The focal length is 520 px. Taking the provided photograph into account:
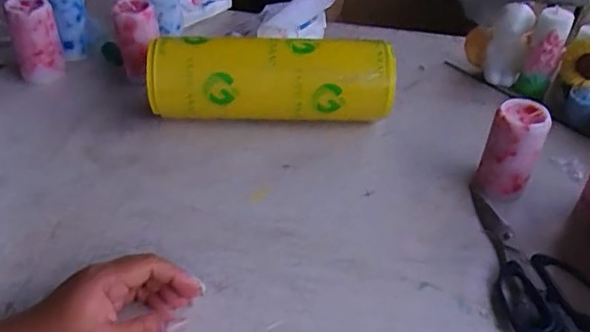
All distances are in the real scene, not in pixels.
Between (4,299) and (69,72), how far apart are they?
0.348 meters

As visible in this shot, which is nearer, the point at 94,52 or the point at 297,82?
the point at 297,82

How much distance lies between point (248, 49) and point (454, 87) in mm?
298

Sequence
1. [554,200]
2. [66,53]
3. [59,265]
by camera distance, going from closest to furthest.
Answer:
[59,265], [554,200], [66,53]

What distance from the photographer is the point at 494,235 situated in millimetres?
493

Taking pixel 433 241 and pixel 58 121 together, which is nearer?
pixel 433 241

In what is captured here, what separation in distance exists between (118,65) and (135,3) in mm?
105

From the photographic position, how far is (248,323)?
42.0 cm

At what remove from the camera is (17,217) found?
506 millimetres

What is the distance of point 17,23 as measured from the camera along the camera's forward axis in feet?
2.064

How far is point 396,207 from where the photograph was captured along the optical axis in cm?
52.7

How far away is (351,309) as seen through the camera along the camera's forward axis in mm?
434

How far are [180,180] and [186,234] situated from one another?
0.267 feet

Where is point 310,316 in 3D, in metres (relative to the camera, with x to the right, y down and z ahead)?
(0.013, 0.124, 0.428)

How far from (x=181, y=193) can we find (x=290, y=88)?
0.537ft

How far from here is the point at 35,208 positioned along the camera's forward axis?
51.5 centimetres

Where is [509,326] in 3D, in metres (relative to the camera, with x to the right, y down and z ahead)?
(0.174, 0.131, 0.416)

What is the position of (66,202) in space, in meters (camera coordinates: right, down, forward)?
(-0.224, 0.036, 0.519)

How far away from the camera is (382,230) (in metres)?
0.498

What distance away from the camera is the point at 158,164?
569mm

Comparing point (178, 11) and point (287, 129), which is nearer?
point (287, 129)

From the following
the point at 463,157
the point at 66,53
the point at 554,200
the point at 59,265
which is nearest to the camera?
the point at 59,265

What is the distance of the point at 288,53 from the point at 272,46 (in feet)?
0.068
